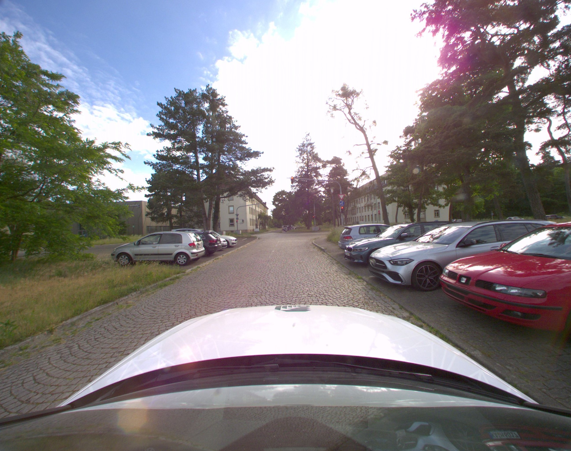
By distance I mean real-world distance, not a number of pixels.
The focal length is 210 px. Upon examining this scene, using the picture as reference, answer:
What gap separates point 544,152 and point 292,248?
42.6 feet

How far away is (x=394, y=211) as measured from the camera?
58651 millimetres

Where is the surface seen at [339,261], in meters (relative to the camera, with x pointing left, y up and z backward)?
(-2.10, -1.53, -8.97)

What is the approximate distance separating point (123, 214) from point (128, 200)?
0.75 metres

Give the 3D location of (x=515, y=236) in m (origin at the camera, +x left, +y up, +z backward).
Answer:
(-4.27, -0.24, -4.03)

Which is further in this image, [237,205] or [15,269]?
[237,205]

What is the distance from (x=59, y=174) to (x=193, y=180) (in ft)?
71.2

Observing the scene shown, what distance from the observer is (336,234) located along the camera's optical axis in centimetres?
1848

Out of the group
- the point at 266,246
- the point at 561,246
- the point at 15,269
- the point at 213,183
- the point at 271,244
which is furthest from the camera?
the point at 213,183

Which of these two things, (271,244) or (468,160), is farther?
(271,244)

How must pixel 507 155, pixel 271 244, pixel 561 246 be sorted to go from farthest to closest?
pixel 271 244
pixel 507 155
pixel 561 246

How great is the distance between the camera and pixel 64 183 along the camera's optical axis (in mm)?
9557

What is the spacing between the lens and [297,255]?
10836 millimetres

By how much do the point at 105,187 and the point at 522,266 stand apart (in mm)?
14693

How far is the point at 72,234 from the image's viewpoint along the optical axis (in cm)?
756

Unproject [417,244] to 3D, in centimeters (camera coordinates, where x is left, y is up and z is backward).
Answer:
(-328, -52, -548)

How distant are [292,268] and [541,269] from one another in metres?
5.92

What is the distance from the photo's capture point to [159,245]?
9336 millimetres

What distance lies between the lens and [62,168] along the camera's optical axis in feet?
25.6

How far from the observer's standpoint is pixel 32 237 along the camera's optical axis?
319 inches

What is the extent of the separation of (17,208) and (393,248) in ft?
38.5

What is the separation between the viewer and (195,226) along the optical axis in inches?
2287

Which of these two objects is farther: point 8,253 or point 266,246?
point 266,246
